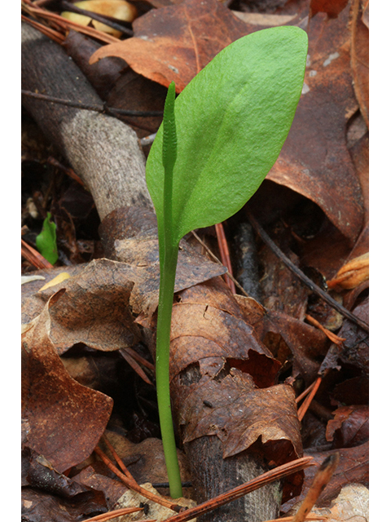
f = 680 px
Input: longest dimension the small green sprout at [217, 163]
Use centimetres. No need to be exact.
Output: 10 centimetres
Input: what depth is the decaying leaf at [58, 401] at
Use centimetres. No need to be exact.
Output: 17 centimetres
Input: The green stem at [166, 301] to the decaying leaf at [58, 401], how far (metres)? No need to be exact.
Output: 0.05 metres
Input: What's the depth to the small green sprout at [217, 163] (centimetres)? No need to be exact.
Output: 15 centimetres
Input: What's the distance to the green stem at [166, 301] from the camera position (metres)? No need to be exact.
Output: 0.15 metres
